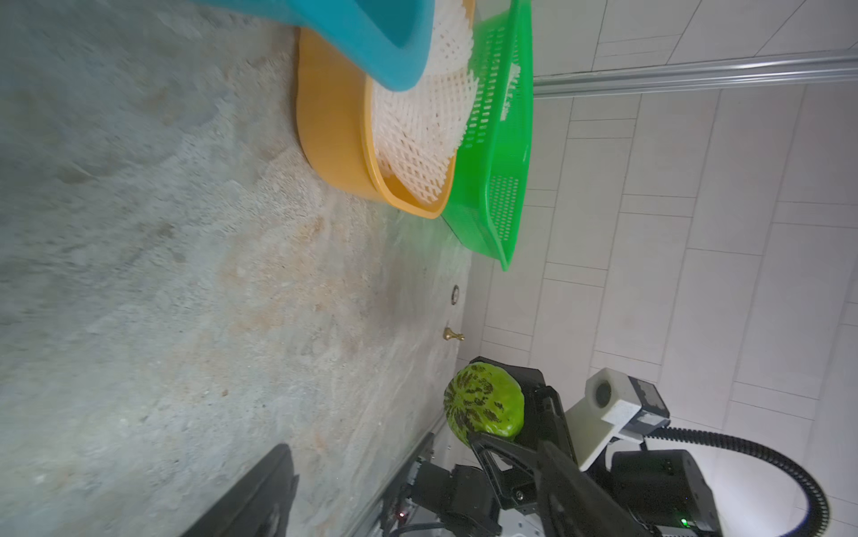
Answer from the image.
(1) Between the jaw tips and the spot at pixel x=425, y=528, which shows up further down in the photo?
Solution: The spot at pixel x=425, y=528 is further down in the photo.
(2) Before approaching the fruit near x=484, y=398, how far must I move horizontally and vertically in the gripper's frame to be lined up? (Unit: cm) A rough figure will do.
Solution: You'd move 6 cm right and 11 cm down.
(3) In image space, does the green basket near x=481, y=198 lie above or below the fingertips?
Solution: The green basket near x=481, y=198 appears above the fingertips in the photo.
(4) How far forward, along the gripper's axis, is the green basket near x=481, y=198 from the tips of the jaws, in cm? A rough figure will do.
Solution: That'd be 26 cm.
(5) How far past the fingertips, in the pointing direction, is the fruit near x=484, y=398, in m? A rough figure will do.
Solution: The fruit near x=484, y=398: 0.13 m.
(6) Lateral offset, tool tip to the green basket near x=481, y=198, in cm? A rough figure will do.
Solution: 7 cm right, roughly.
